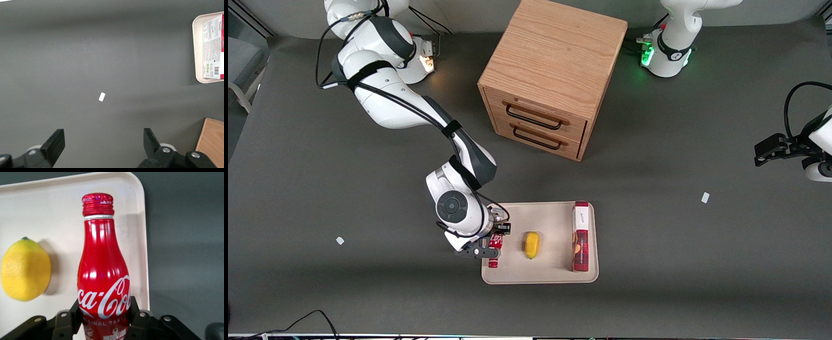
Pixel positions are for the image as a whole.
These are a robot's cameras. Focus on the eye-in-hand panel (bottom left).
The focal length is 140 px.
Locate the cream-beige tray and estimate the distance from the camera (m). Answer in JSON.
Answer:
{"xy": [52, 214], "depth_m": 0.202}

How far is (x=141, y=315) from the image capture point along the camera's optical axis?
104 mm

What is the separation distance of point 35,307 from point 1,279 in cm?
9.0

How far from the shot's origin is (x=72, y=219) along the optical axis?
0.200 meters

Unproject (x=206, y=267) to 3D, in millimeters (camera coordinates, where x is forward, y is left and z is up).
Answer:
(190, -131, -16)

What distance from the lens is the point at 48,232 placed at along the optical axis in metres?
0.206

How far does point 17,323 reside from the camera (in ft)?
0.769

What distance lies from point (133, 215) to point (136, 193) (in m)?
0.030

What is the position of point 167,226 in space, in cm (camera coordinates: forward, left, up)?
(18.9, -7.6, 4.2)

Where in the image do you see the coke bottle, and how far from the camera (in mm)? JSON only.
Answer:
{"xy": [102, 281], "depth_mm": 101}

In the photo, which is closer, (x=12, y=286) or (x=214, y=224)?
(x=12, y=286)

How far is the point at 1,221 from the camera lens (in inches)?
8.34

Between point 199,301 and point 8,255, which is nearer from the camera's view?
point 8,255

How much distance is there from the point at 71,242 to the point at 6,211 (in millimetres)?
114

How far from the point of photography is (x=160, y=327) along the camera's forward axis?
97mm

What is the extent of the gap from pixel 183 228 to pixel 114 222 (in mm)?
122

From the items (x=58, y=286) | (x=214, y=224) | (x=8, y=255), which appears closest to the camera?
(x=8, y=255)

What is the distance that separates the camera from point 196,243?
0.615ft

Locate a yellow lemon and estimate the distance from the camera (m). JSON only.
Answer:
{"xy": [25, 269], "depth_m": 0.160}

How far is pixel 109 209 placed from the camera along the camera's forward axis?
0.351 feet
